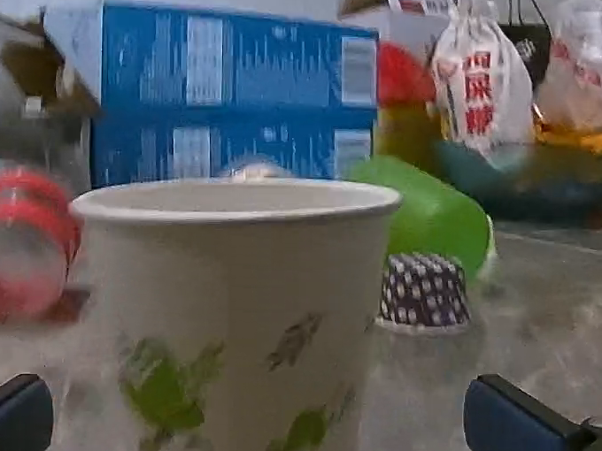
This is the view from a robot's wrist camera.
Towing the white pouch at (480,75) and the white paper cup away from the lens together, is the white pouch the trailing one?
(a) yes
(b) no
b
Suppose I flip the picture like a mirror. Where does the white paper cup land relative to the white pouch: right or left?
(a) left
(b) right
b
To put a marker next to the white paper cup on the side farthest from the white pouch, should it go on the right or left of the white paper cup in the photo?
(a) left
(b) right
a
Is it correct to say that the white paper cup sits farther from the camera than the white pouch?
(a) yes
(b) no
b
